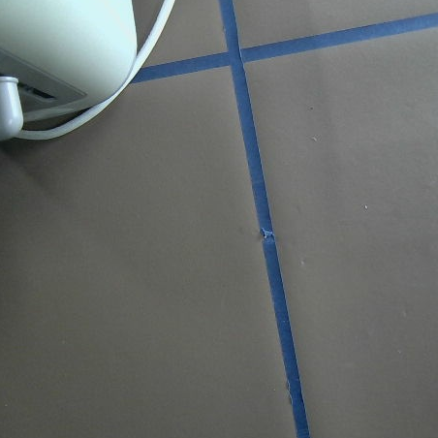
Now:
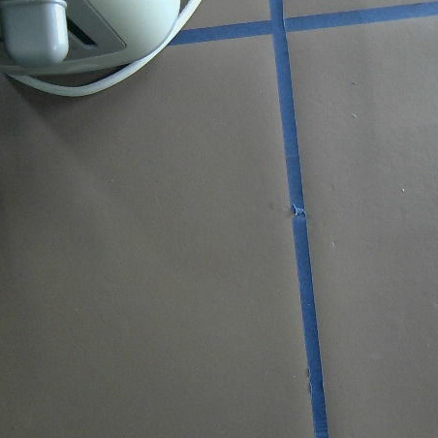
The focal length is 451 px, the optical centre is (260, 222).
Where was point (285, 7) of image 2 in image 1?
[240, 38]
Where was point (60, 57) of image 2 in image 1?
[16, 129]
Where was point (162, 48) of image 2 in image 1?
[124, 88]
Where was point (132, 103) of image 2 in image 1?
[100, 141]
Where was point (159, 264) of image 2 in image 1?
[138, 293]
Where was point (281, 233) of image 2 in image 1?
[252, 255]
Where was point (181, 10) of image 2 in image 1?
[138, 51]
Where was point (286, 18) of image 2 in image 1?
[242, 49]
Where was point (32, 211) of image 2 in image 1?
[13, 251]
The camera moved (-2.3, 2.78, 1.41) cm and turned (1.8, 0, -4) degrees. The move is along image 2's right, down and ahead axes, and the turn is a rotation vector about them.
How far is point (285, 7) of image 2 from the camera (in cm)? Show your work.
In image 1: (240, 38)
Lens distortion: small
Corrected for the turn = (240, 38) rotated by (-1.8, 0, 4) degrees = (252, 53)
Disparity in y = 53 - 7 = 46 px
Pixels from centre = 53 - 222 = -169 px
Depth = (focal length * move down - pixels from centre * move ahead) / disparity = (451 * 2.78 - (-169) * 1.41) / 46 = (1253.78 - (-238.29)) / 46 = 1492.07 / 46 = 32.4 cm
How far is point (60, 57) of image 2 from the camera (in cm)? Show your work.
In image 1: (16, 129)
Lens distortion: small
Corrected for the turn = (16, 129) rotated by (-1.8, 0, 4) degrees = (24, 127)
Disparity in y = 127 - 57 = 70 px
Pixels from centre = 127 - 222 = -95 px
Depth = (focal length * move down - pixels from centre * move ahead) / disparity = (451 * 2.78 - (-95) * 1.41) / 70 = (1253.78 - (-133.95)) / 70 = 1387.73 / 70 = 19.8 cm
